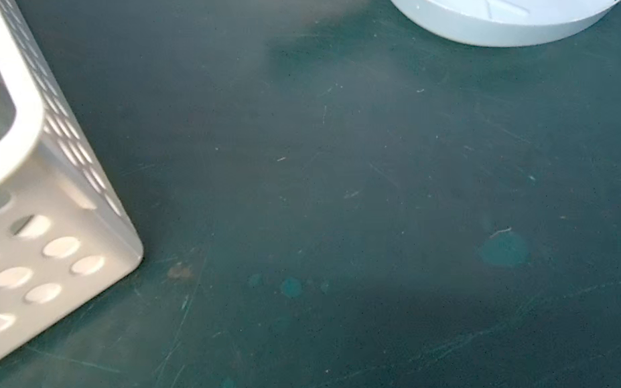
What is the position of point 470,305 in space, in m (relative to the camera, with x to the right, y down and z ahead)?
(0.063, 0.040, 0.168)

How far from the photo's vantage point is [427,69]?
230 millimetres

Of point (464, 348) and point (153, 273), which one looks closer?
point (464, 348)

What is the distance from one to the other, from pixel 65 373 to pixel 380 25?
0.681ft

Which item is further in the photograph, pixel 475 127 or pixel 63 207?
pixel 475 127

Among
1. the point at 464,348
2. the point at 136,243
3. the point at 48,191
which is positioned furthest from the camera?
the point at 136,243

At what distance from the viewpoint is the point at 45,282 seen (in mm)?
167

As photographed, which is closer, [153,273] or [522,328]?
[522,328]

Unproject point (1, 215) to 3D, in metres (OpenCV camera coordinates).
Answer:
(-0.080, 0.005, 0.137)

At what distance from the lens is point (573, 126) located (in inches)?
7.93

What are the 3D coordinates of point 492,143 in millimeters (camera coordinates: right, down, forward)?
(88, -23, 203)

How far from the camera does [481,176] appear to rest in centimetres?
19.5

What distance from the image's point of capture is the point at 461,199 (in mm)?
190

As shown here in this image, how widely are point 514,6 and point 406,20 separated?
6.1 cm

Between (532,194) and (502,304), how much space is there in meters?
0.051

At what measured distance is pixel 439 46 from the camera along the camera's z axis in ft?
0.779

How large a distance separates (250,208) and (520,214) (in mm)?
117

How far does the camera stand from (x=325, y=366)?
0.542 ft

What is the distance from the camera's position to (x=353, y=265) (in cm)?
18.2

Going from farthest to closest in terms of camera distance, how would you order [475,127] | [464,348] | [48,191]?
[475,127] → [464,348] → [48,191]

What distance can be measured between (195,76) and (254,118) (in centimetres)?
4.2

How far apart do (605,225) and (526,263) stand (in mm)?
41

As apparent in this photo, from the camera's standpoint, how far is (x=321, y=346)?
16.9 centimetres
